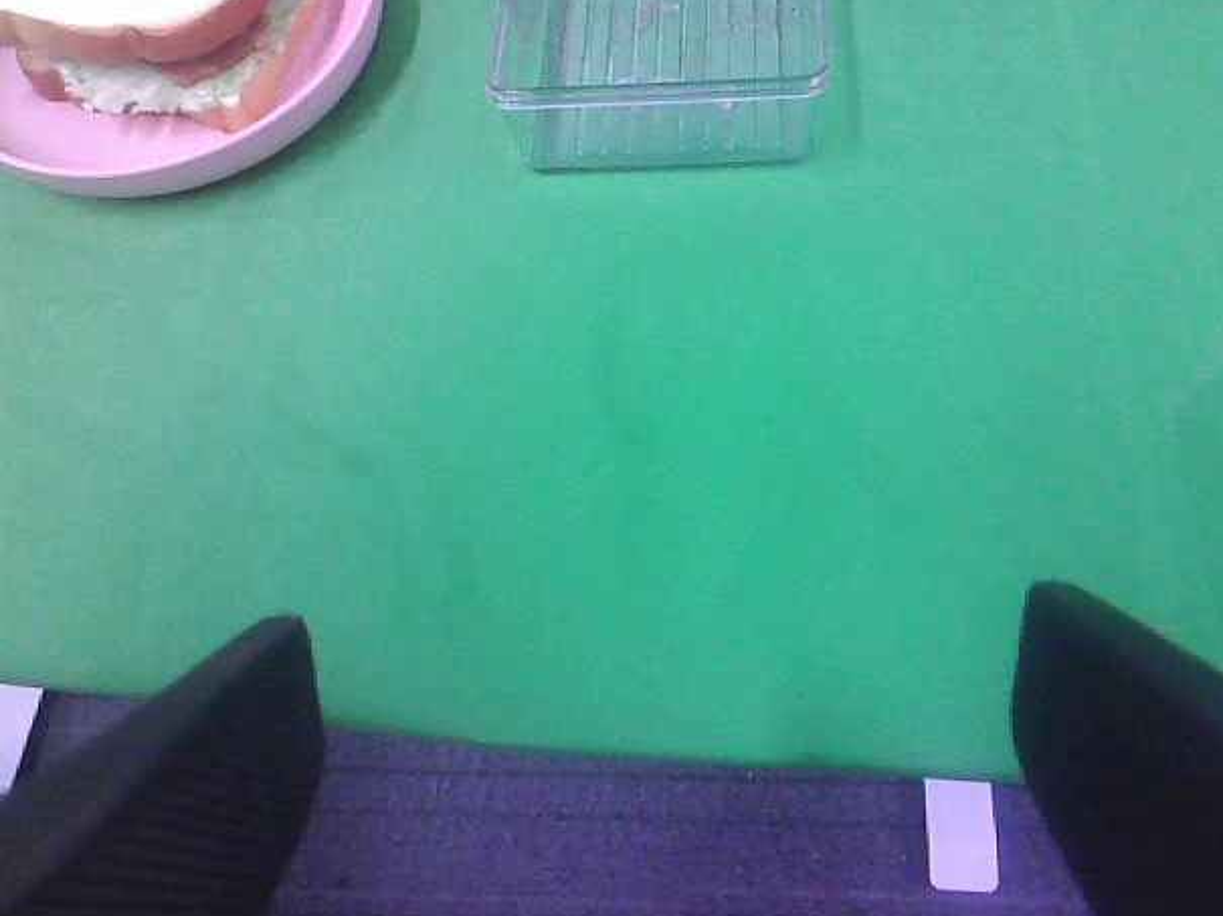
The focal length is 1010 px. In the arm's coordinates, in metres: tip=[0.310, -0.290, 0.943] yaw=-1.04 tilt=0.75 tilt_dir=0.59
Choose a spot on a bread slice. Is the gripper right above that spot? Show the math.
Bread slice: at (69, 9)
Where the gripper would land: (664, 763)
Gap right in the image ≈ -0.245 m
Gap up in the image ≈ 0.297 m
Image right, in the arm's axes = (cos(yaw), sin(yaw)) = (cos(-1.04), sin(-1.04)) = (0.506, -0.862)
Image up, in the arm's axes = (-sin(yaw), cos(yaw)) = (0.862, 0.506)
Move = gap right * image right + gap up * image up = -0.245 * (0.506, -0.862) + 0.297 * (0.862, 0.506) = (0.132, 0.361) m
New position = tip + move = (0.310, -0.290) + (0.132, 0.361) = (0.442, 0.071) m
Distance to move = sqrt(0.132^2 + 0.361^2) = 0.384 m
Lined up (within 0.02 m)? 0.384 >= 0.02, so no
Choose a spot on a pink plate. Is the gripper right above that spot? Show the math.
Pink plate: at (83, 152)
Where the gripper would land: (664, 763)
Gap right in the image ≈ -0.254 m
Gap up in the image ≈ 0.258 m
Image right, in the arm's axes = (cos(yaw), sin(yaw)) = (cos(-1.04), sin(-1.04)) = (0.506, -0.862)
Image up, in the arm's axes = (-sin(yaw), cos(yaw)) = (0.862, 0.506)
Move = gap right * image right + gap up * image up = -0.254 * (0.506, -0.862) + 0.258 * (0.862, 0.506) = (0.094, 0.349) m
New position = tip + move = (0.310, -0.290) + (0.094, 0.349) = (0.404, 0.059) m
Distance to move = sqrt(0.094^2 + 0.349^2) = 0.361 m
Lined up (within 0.02 m)? 0.361 >= 0.02, so no
